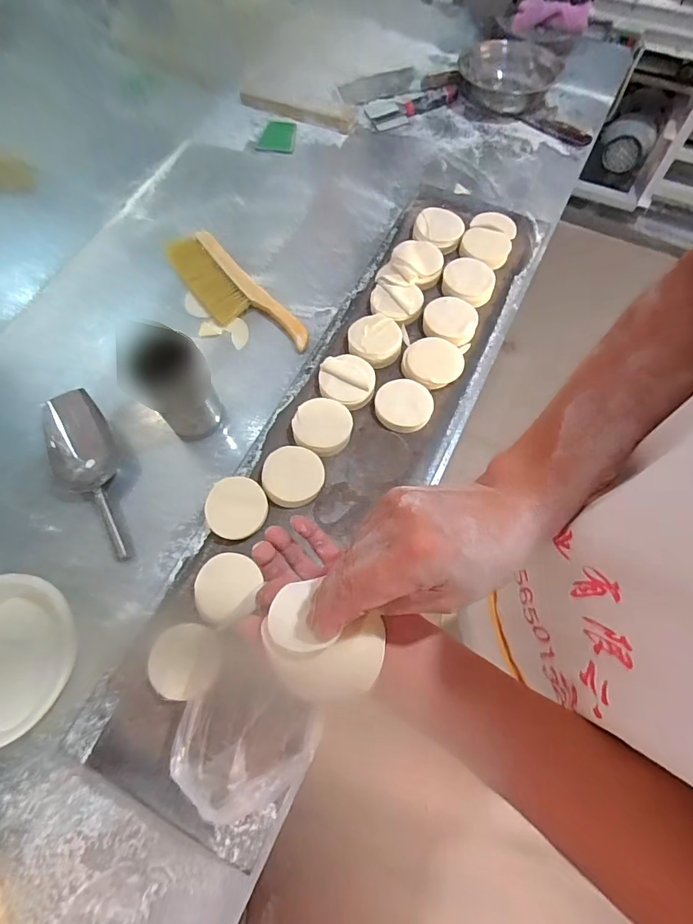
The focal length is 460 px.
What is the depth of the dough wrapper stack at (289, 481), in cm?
67.0
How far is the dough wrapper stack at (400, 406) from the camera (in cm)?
72.6
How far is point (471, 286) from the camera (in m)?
0.803
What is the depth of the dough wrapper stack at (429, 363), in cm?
74.2
